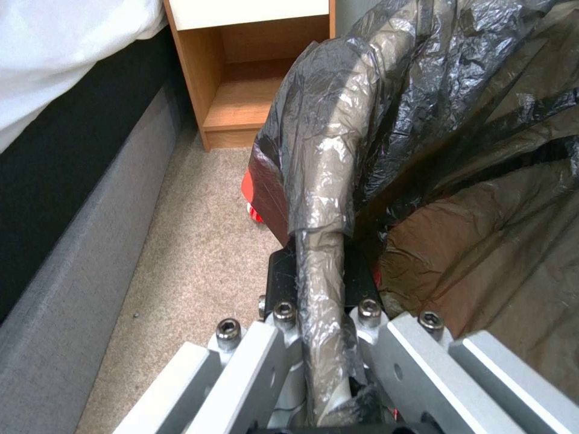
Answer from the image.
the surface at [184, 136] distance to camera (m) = 0.91
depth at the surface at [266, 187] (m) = 0.18
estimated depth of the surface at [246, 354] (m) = 0.08
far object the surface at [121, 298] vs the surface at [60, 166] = surface at [121, 298]
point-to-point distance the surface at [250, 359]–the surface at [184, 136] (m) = 0.91
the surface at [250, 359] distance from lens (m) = 0.08
